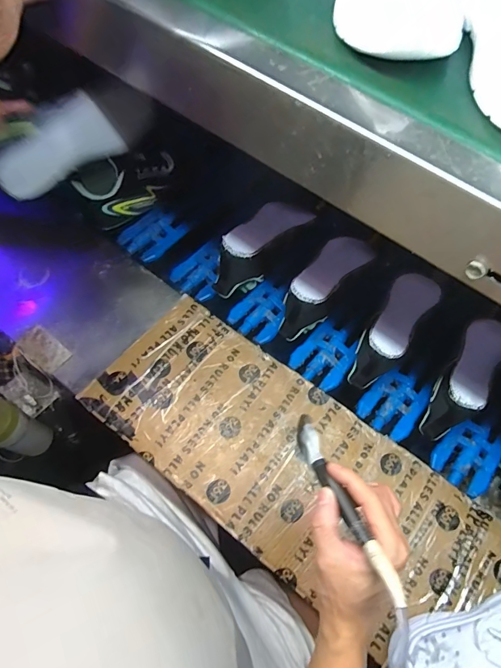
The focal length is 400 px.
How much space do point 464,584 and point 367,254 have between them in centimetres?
54.0

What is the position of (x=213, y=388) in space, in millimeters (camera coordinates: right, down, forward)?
(-57, 90, 625)

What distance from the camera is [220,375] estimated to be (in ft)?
2.08

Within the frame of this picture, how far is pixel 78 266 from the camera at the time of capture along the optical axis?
29.56 inches

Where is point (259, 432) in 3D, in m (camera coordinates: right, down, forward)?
(0.015, 0.152, 0.583)

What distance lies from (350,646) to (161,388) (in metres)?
0.44

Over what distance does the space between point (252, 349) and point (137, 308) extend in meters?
0.21

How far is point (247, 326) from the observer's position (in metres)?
0.72

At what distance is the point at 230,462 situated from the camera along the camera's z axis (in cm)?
56.5

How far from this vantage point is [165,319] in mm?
686

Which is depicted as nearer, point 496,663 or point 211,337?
point 496,663

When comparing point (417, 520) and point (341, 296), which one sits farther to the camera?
point (341, 296)

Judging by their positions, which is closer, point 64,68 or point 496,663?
point 496,663

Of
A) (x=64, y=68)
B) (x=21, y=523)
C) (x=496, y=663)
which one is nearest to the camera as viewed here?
(x=21, y=523)

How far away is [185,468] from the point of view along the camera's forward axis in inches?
22.20

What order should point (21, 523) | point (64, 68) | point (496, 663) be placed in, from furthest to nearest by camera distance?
1. point (64, 68)
2. point (496, 663)
3. point (21, 523)

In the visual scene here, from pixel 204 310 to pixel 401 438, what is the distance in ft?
1.29

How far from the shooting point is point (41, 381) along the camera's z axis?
696 mm

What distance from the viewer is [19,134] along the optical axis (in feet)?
1.93

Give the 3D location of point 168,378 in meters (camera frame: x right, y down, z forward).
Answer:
(-0.127, 0.076, 0.636)

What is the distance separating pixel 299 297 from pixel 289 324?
0.06 metres

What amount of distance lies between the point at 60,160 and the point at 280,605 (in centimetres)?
73.4

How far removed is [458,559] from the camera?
488mm
